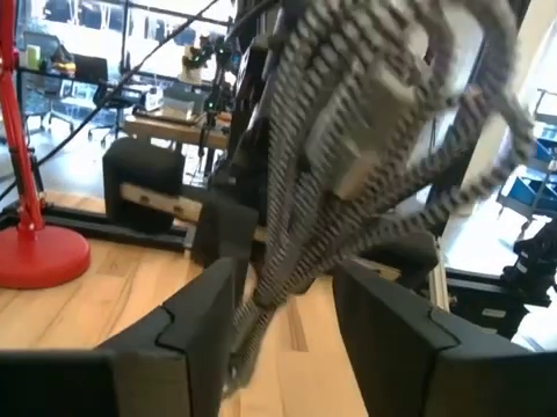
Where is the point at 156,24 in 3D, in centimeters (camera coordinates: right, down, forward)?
(-126.7, -190.2, 379.8)

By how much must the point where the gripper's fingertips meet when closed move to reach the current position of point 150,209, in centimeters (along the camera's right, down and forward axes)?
(-7.6, -2.0, 10.2)

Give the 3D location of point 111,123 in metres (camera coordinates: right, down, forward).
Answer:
(-1.814, -0.929, 3.970)

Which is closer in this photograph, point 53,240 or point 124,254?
point 53,240

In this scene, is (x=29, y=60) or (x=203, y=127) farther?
(x=29, y=60)

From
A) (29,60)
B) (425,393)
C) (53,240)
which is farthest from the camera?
(29,60)

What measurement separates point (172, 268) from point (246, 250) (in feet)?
1.423

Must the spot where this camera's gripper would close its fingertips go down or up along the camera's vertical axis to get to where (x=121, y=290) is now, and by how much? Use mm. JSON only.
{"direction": "down", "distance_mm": 95}

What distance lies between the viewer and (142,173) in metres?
0.202

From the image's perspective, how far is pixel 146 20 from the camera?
3.773 meters

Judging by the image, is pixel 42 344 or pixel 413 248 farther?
pixel 42 344

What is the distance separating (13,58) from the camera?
49.1 cm

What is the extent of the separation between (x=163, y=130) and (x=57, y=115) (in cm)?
282.5

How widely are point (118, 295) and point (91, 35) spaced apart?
412.5 cm

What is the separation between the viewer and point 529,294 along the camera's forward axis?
750mm

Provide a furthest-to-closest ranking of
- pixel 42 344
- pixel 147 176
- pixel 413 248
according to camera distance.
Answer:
pixel 42 344 > pixel 413 248 > pixel 147 176

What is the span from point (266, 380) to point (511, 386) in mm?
413

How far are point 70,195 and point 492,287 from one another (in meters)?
0.863

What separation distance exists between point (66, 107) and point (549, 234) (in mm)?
4296

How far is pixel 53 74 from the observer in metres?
3.464

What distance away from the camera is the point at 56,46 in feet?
11.537

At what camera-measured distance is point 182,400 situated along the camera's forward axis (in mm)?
55

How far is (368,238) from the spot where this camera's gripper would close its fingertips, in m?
0.028

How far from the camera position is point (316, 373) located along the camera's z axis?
447mm

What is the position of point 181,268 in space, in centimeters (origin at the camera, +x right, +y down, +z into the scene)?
(-15.9, 9.8, 60.5)

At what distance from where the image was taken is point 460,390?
0.177ft

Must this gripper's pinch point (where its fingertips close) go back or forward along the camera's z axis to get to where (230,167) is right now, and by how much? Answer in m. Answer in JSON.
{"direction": "forward", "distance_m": 0.103}
